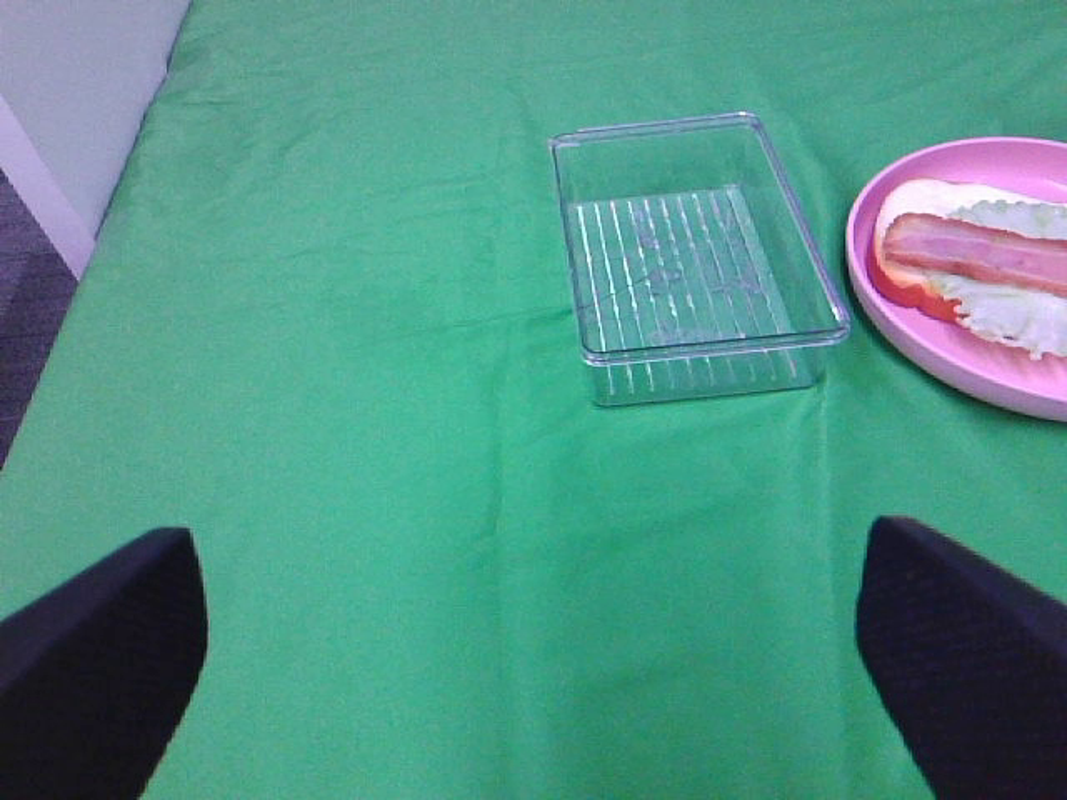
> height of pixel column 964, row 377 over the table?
0.020 m
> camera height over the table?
0.360 m
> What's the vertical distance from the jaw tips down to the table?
0.246 m
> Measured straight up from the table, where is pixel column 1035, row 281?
0.031 m
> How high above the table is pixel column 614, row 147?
0.035 m
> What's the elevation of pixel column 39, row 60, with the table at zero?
0.097 m
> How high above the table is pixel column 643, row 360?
0.046 m
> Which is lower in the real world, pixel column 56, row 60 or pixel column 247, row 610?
Pixel column 247, row 610
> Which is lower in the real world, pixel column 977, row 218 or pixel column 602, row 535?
Pixel column 602, row 535
